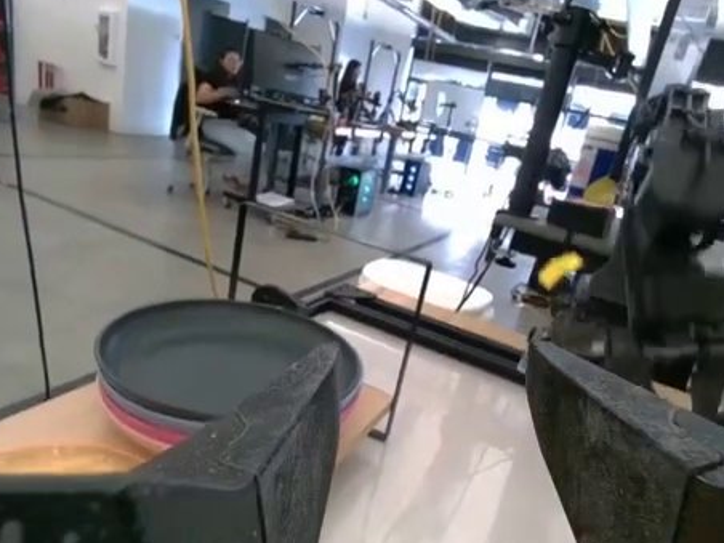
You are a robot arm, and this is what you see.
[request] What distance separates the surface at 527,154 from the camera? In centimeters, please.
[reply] 102.2
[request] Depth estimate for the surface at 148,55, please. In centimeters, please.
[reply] 566.5
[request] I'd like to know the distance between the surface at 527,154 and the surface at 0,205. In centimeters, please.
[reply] 364.8
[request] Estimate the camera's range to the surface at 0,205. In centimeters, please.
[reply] 348.7
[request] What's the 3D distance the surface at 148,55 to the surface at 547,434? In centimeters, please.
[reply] 646.8
